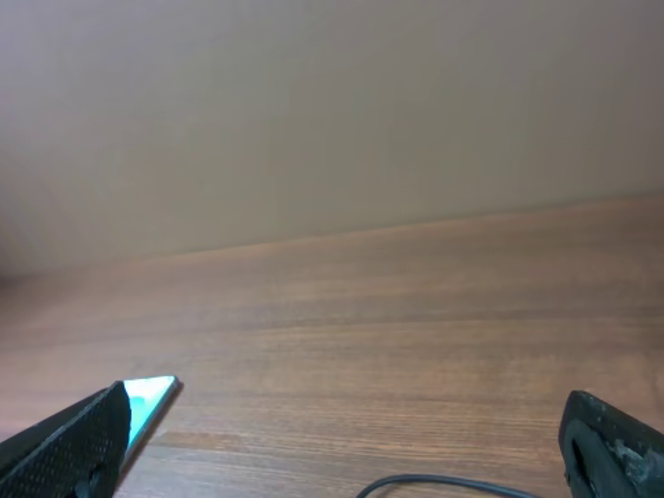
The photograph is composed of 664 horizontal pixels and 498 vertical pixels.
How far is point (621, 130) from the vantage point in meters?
0.504

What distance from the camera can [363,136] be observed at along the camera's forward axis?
23.44 inches

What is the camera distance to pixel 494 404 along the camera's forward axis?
31.5 cm

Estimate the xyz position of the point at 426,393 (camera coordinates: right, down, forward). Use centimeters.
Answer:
(7.3, 11.1, 34.2)

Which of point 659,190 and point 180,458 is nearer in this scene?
point 180,458

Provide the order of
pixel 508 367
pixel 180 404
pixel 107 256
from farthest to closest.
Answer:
pixel 107 256 > pixel 180 404 > pixel 508 367

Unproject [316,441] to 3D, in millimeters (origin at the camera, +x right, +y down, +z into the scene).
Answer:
(-12, 142, 331)

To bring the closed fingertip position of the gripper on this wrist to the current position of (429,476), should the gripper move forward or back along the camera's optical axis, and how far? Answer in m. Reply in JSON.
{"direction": "forward", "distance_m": 0.185}

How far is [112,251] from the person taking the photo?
2.731ft

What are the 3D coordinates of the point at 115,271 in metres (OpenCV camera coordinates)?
(-0.377, 0.040, 0.791)

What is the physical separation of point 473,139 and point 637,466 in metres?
0.533

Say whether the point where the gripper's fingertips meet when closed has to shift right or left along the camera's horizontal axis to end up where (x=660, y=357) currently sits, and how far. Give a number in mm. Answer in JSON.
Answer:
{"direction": "right", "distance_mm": 231}

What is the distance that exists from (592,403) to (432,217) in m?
0.553

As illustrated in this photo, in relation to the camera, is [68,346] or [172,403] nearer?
[172,403]

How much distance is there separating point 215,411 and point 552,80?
0.498m

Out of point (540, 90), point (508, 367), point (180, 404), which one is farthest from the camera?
point (540, 90)

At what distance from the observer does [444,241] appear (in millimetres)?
557

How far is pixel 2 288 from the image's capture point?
0.891 metres

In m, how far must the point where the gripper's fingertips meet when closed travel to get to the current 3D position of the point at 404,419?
0.253

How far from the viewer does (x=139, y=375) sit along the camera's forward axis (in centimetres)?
47.6

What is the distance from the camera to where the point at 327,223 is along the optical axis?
2.214 feet

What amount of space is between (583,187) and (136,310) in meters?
0.609

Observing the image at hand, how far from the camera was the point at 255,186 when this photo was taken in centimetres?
67.9

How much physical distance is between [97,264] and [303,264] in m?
0.475

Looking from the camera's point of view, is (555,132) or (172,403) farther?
(555,132)

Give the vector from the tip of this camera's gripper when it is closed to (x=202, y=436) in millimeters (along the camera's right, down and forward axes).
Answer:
(-108, 118, 274)

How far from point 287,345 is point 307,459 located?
147 millimetres
